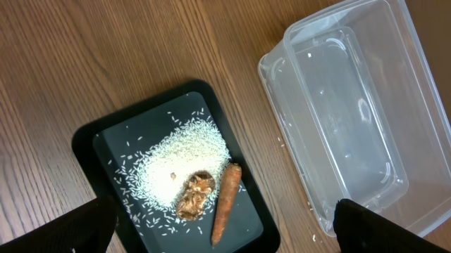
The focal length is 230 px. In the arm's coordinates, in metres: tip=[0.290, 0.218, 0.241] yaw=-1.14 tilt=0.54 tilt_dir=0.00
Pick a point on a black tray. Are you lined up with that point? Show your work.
Black tray: pixel (102, 137)
Where the gripper would land: (184, 155)
Error right in the picture ≈ -0.110 m
Error up in the picture ≈ 0.025 m
Picture right, in the arm's axes = (cos(yaw), sin(yaw)) = (cos(-1.14), sin(-1.14)) = (0.418, -0.909)
Picture up, in the arm's axes = (-sin(yaw), cos(yaw)) = (0.909, 0.418)
Move = error right * picture right + error up * picture up = -0.110 * (0.418, -0.909) + 0.025 * (0.909, 0.418) = (-0.023, 0.110) m
New position = tip + move = (0.290, 0.218) + (-0.023, 0.110) = (0.267, 0.328) m
Length of the move = sqrt((-0.023)^2 + 0.110^2) = 0.112 m
Lined up (within 0.02 m)? 0.112 >= 0.02, so no
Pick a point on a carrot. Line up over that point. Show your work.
Carrot: pixel (232, 171)
Where the gripper would land: (184, 155)
Error right in the picture ≈ 0.067 m
Error up in the picture ≈ -0.023 m
Picture right, in the arm's axes = (cos(yaw), sin(yaw)) = (cos(-1.14), sin(-1.14)) = (0.418, -0.909)
Picture up, in the arm's axes = (-sin(yaw), cos(yaw)) = (0.909, 0.418)
Move = error right * picture right + error up * picture up = 0.067 * (0.418, -0.909) + (-0.023) * (0.909, 0.418) = (0.007, -0.071) m
New position = tip + move = (0.290, 0.218) + (0.007, -0.071) = (0.297, 0.147) m
Length of the move = sqrt(0.007^2 + (-0.071)^2) = 0.071 m
Lined up already (within 0.02 m)? 0.071 >= 0.02, so no
